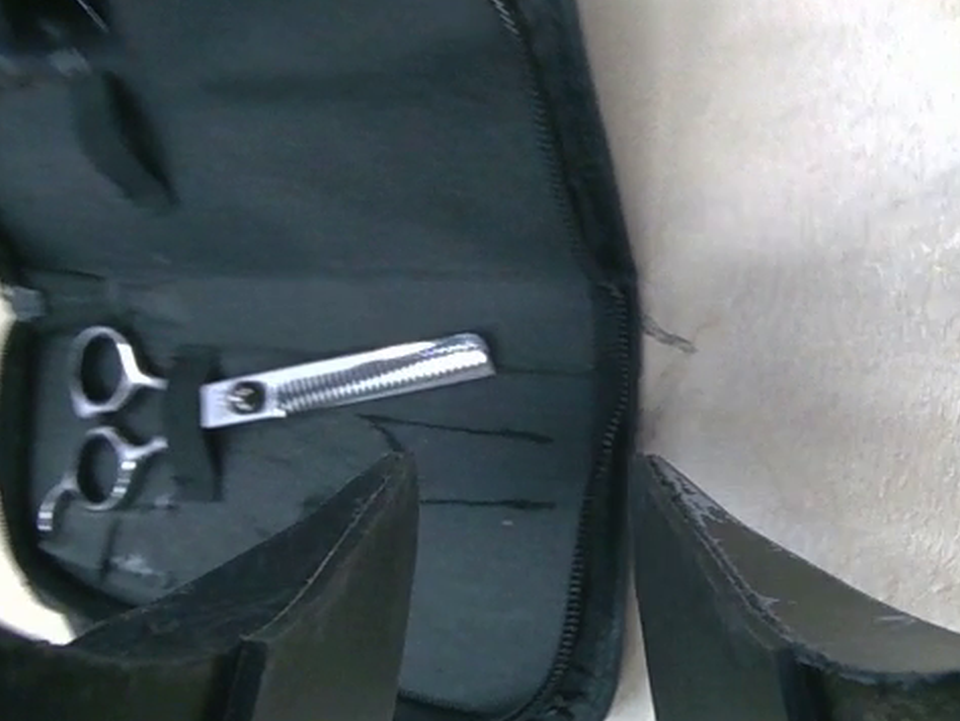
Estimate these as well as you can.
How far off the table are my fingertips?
47 mm

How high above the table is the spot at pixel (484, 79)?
32 mm

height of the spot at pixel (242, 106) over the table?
29 mm

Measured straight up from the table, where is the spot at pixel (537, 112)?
31 mm

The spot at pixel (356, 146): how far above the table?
22 mm

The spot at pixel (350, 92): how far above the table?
29 mm

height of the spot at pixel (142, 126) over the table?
29 mm

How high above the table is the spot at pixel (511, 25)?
41 mm

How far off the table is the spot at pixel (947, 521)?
0 mm

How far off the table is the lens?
174 mm

